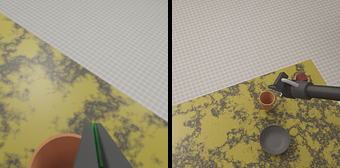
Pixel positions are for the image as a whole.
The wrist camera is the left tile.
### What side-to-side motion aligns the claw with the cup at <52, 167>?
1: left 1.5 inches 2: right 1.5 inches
1

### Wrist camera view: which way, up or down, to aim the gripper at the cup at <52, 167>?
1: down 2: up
1

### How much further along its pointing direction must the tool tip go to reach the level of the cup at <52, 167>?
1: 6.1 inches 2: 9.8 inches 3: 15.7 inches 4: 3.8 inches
4

